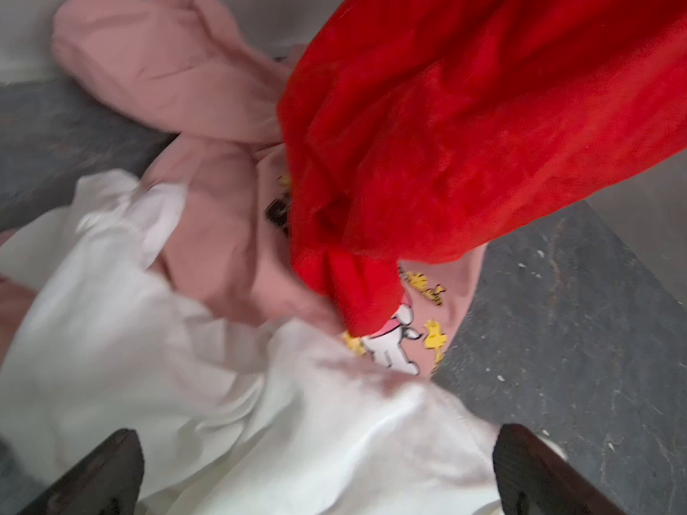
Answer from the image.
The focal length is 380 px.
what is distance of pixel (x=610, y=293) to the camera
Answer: Looking through the camera, pixel (x=610, y=293) is about 0.523 m away.
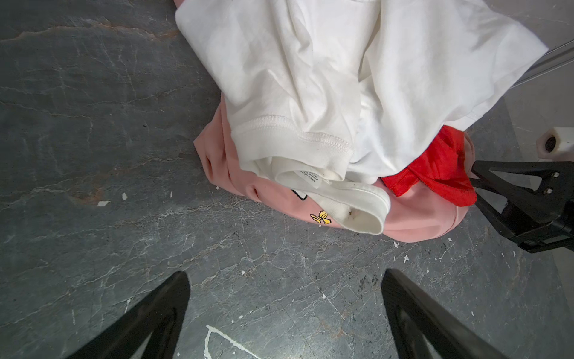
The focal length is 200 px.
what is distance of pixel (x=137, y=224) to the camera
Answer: Looking through the camera, pixel (x=137, y=224) is about 0.167 m away.
